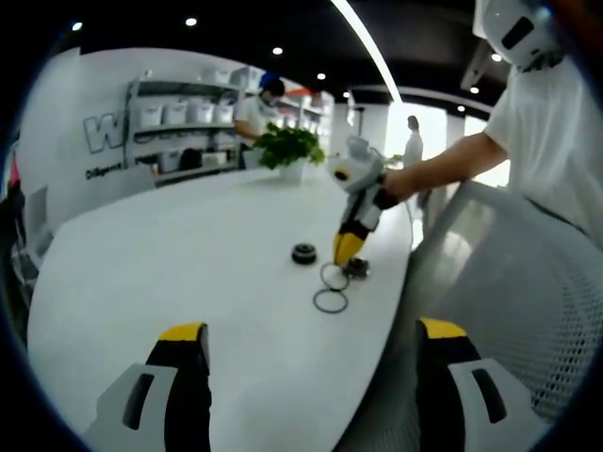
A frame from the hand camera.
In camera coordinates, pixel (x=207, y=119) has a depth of 187.1 cm.
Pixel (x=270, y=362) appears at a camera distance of 15.9 cm.
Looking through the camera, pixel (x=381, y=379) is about 15.5 cm away.
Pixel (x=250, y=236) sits 40.2 cm from the camera.
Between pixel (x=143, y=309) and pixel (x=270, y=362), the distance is 18.5 cm.
